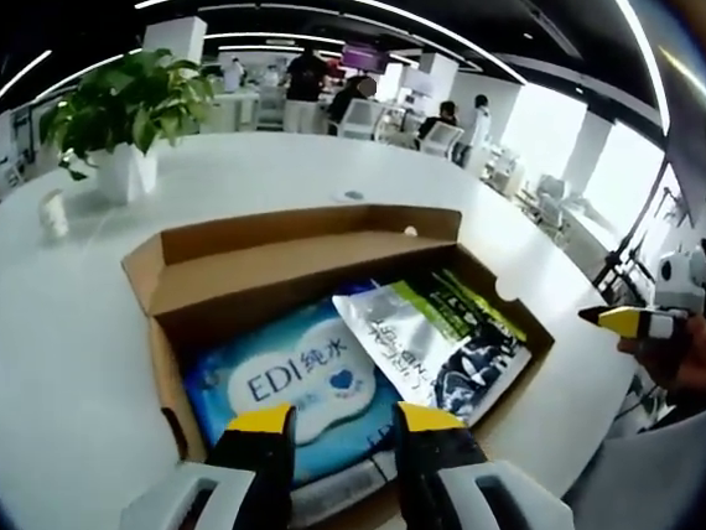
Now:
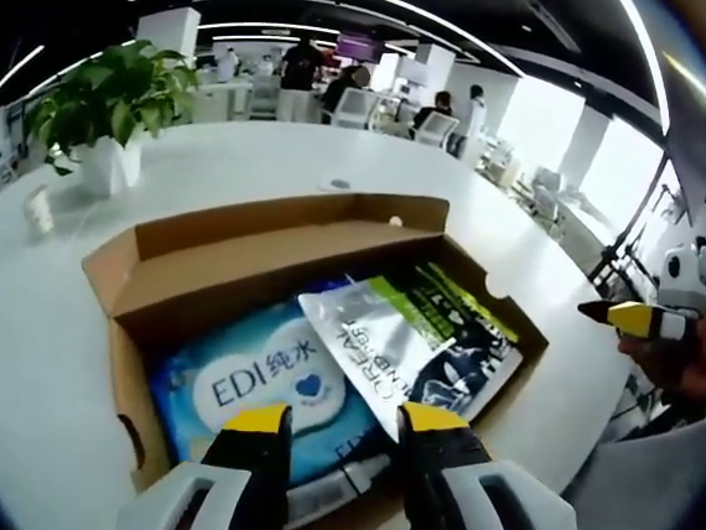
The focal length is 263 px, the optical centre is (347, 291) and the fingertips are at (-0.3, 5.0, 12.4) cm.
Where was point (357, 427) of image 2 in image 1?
[387, 416]
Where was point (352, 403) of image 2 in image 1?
[382, 394]
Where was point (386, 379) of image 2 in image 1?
[414, 371]
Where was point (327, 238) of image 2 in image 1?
[347, 246]
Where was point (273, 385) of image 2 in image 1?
[308, 380]
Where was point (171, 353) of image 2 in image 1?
[206, 353]
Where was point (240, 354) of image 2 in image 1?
[275, 353]
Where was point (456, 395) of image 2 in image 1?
[474, 386]
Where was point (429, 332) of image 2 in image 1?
[448, 331]
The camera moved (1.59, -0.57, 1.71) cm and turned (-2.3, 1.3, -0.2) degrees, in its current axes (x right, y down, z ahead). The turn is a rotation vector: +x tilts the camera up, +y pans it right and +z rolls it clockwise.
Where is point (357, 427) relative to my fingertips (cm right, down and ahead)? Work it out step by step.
Match in image 1: (387, 416)
Lens distortion: small
With the camera's turn undone = (387, 416) rotated by (2.3, -1.3, 0.2) degrees = (380, 403)
Shift in y = 403 − 427 = -24 px
Pixels from centre = 403 − 291 = 112 px
Depth = (focal length × move down − pixels from centre × move ahead) / shift = (263 × (-0.57) − 112 × 1.71) / (-24) = (-149.91 − 191.52) / (-24) = -341.43 / (-24) = 14.2 cm
Right of the camera ≈ 0.6 cm
Down from the camera ≈ 8.2 cm
Offset = (right, down, depth) − fingertips = (0.6, 8.2, 14.2) − (-0.3, 5.0, 12.4) = (0.9, 3.2, 1.8) cm
Between the fingers? no
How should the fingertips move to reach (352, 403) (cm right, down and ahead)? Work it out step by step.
Match in image 1: (382, 394)
Lens distortion: too large to triangulate
Estimated depth ≈ 14.8 cm
Right of the camera ≈ 0.3 cm
Down from the camera ≈ 6.7 cm
Offset = (right, down, depth) − fingertips = (0.3, 6.7, 14.8) − (-0.3, 5.0, 12.4) = (0.6, 1.7, 2.4) cm
Between the fingers? no
